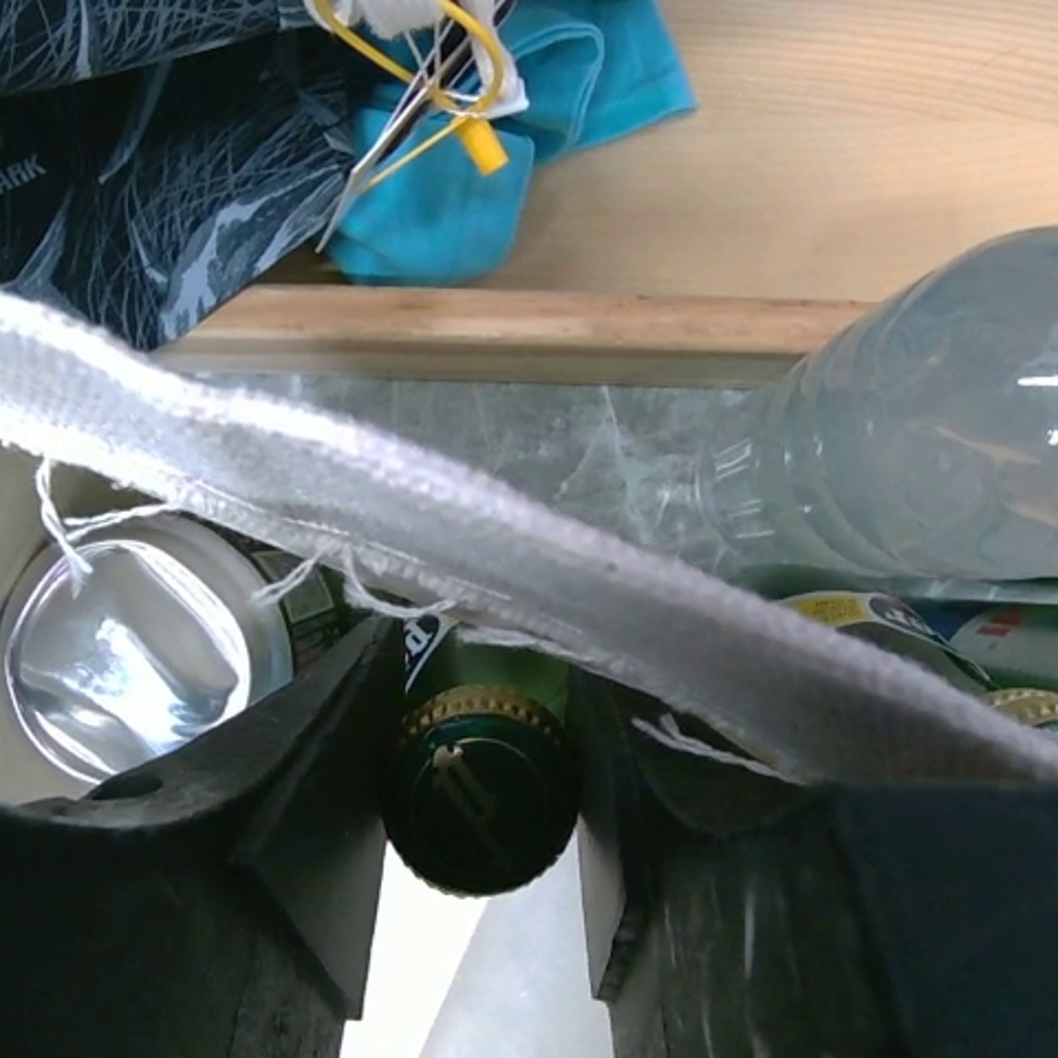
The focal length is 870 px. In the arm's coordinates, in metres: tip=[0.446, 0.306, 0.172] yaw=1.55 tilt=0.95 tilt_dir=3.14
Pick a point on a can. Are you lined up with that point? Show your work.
Can: at (124, 666)
Going straight down, the gripper lands at: (483, 630)
Offset right in the image ≈ -0.064 m
Offset up in the image ≈ -0.007 m
Image right, in the arm's axes = (cos(yaw), sin(yaw)) = (cos(1.55), sin(1.55)) = (0.021, 1.000)
Image up, in the arm's axes = (-sin(yaw), cos(yaw)) = (-1.000, 0.021)
Move = offset right · image right + offset up · image up = -0.064 · (0.021, 1.000) + (-0.007) · (-1.000, 0.021) = (0.006, -0.064) m
Goal = tip + move = (0.446, 0.306) + (0.006, -0.064) = (0.452, 0.242) m
Distance to move = √(0.006² + (-0.064)²) = 0.064 m
Lined up (within 0.02 m)? 0.064 ≥ 0.02, so no
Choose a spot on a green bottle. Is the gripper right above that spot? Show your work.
Green bottle: at (481, 794)
Going straight down, the gripper lands at: (483, 630)
Offset right in the image ≈ 0.002 m
Offset up in the image ≈ -0.020 m
Image right, in the arm's axes = (cos(yaw), sin(yaw)) = (cos(1.55), sin(1.55)) = (0.021, 1.000)
Image up, in the arm's axes = (-sin(yaw), cos(yaw)) = (-1.000, 0.021)
Move = offset right · image right + offset up · image up = 0.002 · (0.021, 1.000) + (-0.020) · (-1.000, 0.021) = (0.020, 0.002) m
Goal = tip + move = (0.446, 0.306) + (0.020, 0.002) = (0.466, 0.308) m
Distance to move = √(0.020² + 0.002²) = 0.02010 m
Lined up (within 0.02 m)? 0.02010 ≥ 0.02, so no
